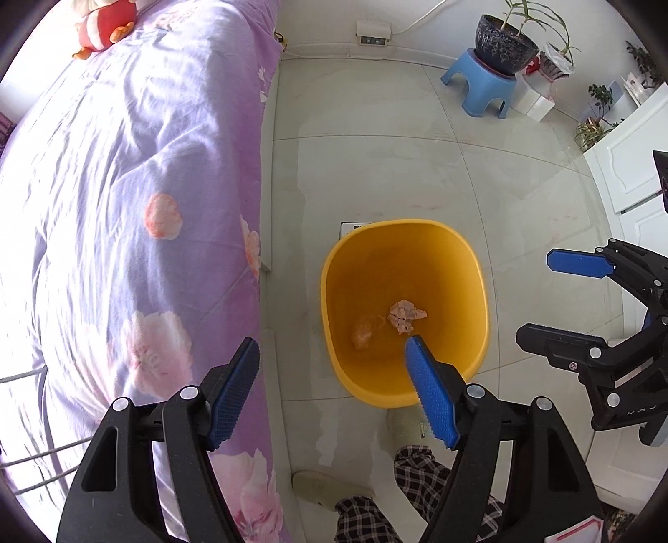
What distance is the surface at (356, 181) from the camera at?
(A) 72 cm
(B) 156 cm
A
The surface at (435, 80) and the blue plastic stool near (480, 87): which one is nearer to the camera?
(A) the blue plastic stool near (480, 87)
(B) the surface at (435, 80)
A
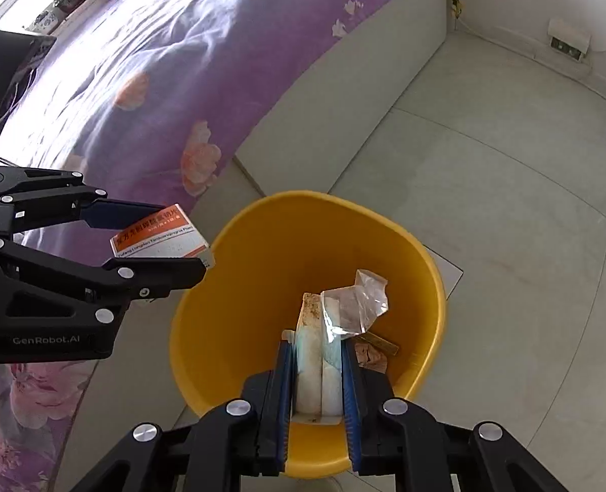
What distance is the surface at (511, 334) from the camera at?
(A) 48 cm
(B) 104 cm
A
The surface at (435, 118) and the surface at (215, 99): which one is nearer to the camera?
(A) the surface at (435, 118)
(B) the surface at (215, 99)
B
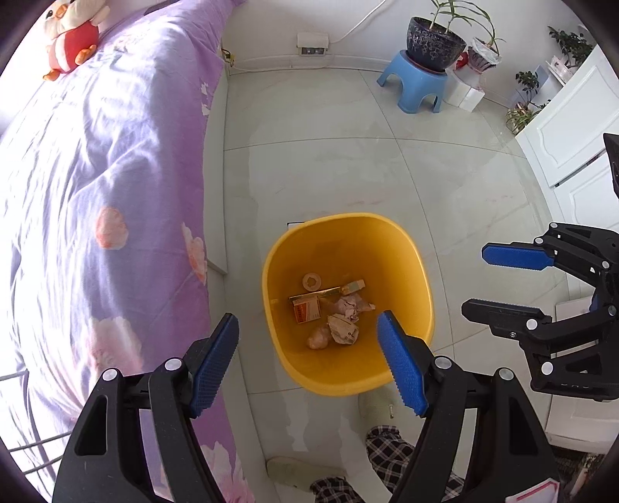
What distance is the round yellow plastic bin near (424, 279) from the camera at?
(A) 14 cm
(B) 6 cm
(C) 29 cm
C
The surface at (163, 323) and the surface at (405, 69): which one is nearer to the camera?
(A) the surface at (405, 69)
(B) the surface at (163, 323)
B
